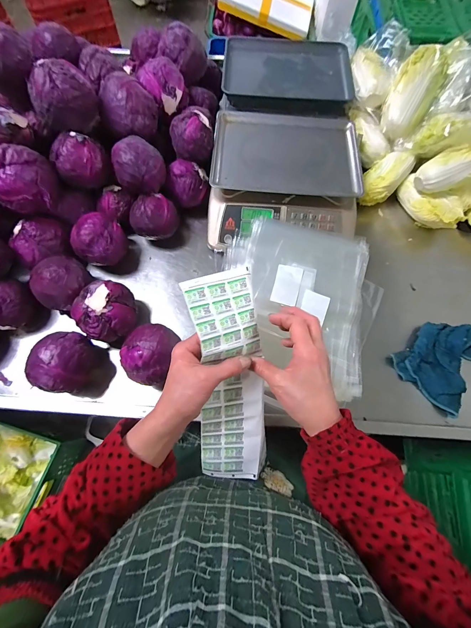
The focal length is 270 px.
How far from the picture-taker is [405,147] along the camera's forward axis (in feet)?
2.189

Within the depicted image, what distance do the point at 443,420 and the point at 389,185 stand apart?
1.785ft

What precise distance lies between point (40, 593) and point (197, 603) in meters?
0.161

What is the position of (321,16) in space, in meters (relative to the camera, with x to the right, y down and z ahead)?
(0.477, -1.643, 1.514)

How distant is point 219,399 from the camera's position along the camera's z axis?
0.341 metres

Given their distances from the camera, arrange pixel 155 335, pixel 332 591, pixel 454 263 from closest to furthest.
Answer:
pixel 332 591, pixel 155 335, pixel 454 263

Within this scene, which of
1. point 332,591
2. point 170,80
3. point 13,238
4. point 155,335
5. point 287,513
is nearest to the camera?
point 332,591

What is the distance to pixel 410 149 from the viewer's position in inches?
26.29

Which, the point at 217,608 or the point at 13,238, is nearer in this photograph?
the point at 217,608

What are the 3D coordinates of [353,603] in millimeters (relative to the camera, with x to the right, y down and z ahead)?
(82, 200, 190)

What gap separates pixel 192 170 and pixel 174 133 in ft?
0.256

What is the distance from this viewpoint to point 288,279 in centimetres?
60.2

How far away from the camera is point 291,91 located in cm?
70.6

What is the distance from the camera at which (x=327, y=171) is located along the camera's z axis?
0.611 meters

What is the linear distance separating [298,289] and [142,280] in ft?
1.169

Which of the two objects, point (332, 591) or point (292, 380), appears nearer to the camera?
point (332, 591)

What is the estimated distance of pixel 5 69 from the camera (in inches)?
19.90

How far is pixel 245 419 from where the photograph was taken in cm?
35.3

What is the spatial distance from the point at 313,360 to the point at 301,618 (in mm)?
192

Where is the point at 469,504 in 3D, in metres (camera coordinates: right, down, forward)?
(0.427, 0.348, 0.500)

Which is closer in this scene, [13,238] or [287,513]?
[287,513]

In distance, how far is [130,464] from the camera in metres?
0.293

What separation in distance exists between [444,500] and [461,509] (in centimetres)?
3.3
